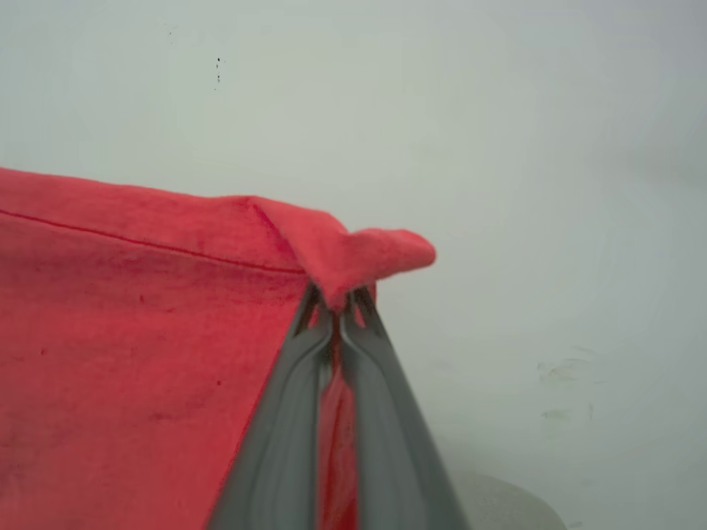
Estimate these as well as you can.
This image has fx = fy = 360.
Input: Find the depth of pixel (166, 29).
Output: 21.2 inches
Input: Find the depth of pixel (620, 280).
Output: 21.8 inches
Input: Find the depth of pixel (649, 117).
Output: 18.5 inches
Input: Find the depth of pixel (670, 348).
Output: 22.8 inches
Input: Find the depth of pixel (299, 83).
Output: 20.9 inches
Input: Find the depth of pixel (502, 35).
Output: 18.4 inches
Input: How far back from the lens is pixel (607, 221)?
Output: 20.7 inches
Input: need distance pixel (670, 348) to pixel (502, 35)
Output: 21.2 inches
